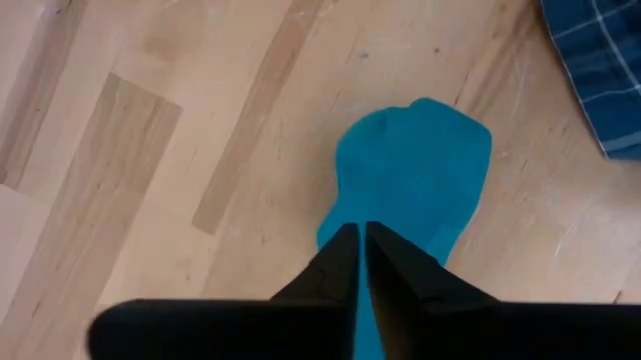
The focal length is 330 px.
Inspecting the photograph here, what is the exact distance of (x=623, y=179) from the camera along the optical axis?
19.9 cm

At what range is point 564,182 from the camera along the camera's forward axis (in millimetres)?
198

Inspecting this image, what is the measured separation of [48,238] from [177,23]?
5.85 inches

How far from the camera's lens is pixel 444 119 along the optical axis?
0.19 metres

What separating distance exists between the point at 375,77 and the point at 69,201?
0.20m

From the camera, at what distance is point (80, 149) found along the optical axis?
0.619 feet

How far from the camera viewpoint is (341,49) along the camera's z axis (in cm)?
19.1

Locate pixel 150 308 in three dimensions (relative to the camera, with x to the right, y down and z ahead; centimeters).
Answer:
(-1.9, 1.4, 3.6)

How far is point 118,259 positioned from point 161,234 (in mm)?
30

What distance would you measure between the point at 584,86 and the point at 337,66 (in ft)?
0.47

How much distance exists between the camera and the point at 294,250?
0.641ft

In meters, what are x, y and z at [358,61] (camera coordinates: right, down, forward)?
(0.020, -0.073, 0.192)

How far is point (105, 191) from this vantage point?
19.0cm

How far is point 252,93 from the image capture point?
19.1 cm

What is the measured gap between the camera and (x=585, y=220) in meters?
0.20

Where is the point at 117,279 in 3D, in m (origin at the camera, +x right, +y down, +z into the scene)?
(-0.124, 0.057, 0.193)

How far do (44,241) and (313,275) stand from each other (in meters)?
0.20

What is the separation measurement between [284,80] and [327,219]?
0.09 meters
